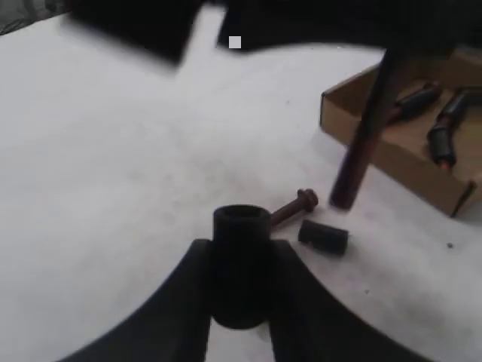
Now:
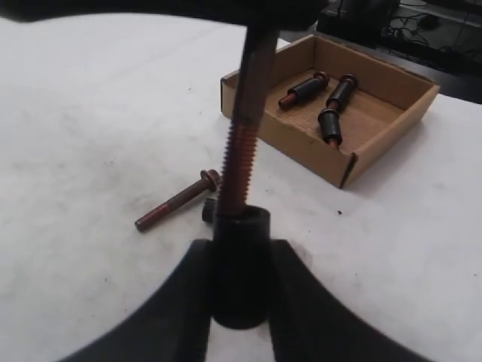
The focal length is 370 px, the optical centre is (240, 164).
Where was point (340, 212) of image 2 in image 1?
[450, 245]
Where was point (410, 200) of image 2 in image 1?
out of view
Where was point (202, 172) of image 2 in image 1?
[300, 191]
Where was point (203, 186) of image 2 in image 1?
[300, 206]
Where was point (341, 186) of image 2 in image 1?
[453, 215]
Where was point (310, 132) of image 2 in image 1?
[418, 151]
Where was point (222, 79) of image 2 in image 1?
[323, 94]
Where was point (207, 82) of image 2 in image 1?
[305, 95]
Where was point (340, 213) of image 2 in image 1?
[450, 246]
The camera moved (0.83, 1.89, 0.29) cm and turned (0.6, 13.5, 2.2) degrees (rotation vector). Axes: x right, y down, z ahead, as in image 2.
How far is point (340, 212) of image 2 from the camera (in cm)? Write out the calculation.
In image 1: (450, 245)
Lens distortion: small
With the camera's turn undone = (450, 245) rotated by (-0.6, -13.5, -2.2) degrees = (350, 235)
Disparity in y = 235 - 212 = 23 px
Pixels from centre = 235 - 164 = 71 px
Depth = (focal length · move down - pixels from centre · move ahead) / disparity = (370 · 1.89 - 71 · 0.29) / 23 = (699.3 - 20.59) / 23 = 678.71 / 23 = 29.5 cm
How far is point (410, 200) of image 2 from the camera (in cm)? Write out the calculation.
In image 1: out of view, so can't triangulate
Depth ≈ 31.0 cm
